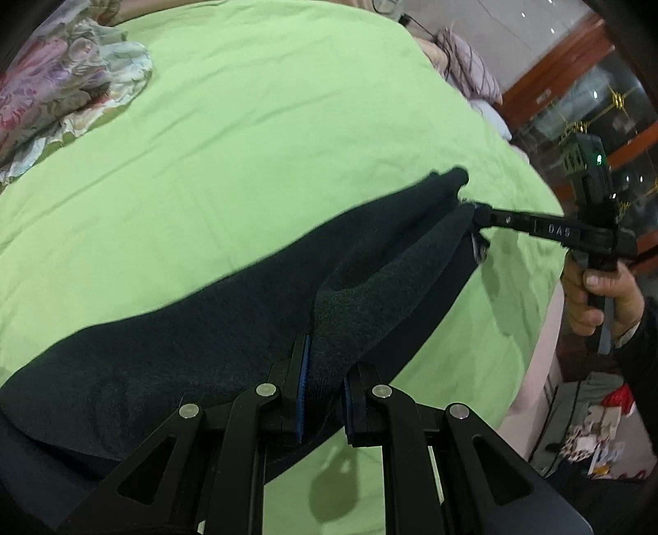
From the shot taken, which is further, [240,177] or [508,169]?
[508,169]

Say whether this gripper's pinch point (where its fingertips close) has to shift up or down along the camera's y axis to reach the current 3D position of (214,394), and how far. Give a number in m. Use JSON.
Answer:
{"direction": "down", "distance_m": 0.034}

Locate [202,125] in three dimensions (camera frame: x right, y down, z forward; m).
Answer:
(-0.110, -0.136, 0.178)

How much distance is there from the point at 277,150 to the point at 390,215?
0.362 ft

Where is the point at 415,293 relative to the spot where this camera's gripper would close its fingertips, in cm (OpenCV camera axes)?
(5.2, -2.5, 0.8)

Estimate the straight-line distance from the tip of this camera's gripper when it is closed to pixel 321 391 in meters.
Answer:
0.035

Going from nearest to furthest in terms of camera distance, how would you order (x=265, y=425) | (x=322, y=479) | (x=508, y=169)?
(x=265, y=425), (x=322, y=479), (x=508, y=169)

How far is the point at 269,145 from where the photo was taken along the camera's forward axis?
0.636 feet

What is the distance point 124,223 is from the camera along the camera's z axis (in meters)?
0.143

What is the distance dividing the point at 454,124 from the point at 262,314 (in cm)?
41.0

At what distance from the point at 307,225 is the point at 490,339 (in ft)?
0.702

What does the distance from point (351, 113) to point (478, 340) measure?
273 mm

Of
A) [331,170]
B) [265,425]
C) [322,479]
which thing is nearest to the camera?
[265,425]

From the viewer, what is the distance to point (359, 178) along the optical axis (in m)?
0.213

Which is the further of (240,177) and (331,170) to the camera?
(331,170)

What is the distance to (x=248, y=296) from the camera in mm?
152

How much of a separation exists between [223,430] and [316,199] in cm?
17.1

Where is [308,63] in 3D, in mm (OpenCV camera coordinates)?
(-21, -274, 238)

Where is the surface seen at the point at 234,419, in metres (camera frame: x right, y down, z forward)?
(-0.026, 0.041, 0.062)

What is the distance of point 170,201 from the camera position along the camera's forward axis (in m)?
0.158

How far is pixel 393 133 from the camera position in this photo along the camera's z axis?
24.8cm

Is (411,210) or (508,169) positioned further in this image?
(508,169)

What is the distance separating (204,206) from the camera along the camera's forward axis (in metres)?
0.166

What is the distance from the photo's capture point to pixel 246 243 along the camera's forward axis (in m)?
0.168

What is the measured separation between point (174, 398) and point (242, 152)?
18.9cm

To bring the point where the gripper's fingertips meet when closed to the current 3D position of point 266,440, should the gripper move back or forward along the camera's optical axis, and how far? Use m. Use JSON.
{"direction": "back", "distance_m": 0.067}

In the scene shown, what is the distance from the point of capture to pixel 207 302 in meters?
0.143
